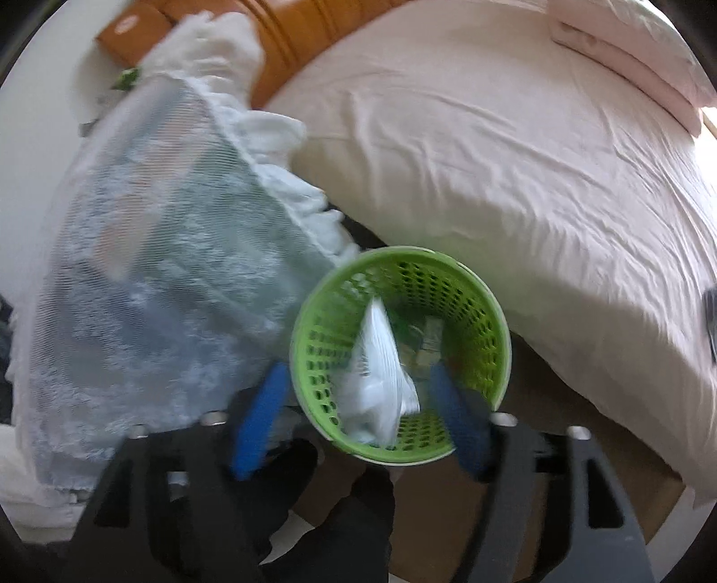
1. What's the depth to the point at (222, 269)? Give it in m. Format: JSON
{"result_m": 0.257}
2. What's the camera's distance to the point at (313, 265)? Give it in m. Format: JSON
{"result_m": 0.353}
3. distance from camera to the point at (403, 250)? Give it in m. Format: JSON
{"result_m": 0.334}
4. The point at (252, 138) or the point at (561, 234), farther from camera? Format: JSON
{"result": "point at (561, 234)"}
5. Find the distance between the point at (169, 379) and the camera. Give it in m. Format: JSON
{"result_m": 0.272}
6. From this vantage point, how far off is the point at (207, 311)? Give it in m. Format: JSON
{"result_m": 0.272}
